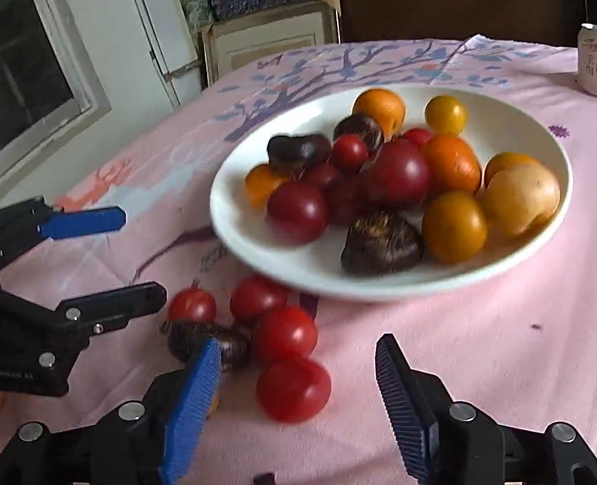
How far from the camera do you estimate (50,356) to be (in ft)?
0.373

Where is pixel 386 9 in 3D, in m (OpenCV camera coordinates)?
(0.307, -0.819, 1.048)

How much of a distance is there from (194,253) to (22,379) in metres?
0.171

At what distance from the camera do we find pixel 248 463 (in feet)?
0.456

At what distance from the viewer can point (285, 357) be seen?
158 millimetres

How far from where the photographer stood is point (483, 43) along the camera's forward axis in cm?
52.0

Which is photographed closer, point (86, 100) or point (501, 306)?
point (501, 306)

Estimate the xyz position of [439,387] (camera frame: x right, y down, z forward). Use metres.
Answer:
(0.038, 0.039, 0.087)

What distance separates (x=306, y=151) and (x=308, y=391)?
0.142 meters

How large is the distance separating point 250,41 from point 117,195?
47.43 inches

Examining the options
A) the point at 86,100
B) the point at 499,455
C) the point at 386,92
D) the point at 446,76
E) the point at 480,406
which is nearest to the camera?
the point at 499,455

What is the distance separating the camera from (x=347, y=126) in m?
0.272

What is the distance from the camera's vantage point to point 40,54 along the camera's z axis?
3.241ft

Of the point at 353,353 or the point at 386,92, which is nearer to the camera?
the point at 353,353

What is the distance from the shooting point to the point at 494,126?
26.0 cm

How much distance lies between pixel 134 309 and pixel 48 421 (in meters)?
0.118

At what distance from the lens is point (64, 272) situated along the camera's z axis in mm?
294

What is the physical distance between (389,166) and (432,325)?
0.285ft

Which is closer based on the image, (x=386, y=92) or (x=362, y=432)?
(x=362, y=432)

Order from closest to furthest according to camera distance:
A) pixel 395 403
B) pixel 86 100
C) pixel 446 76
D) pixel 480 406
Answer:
pixel 395 403 < pixel 480 406 < pixel 446 76 < pixel 86 100

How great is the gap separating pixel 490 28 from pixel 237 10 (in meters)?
1.083

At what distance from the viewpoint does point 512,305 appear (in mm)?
164

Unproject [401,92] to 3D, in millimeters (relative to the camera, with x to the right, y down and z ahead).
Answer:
(101, -148, 322)
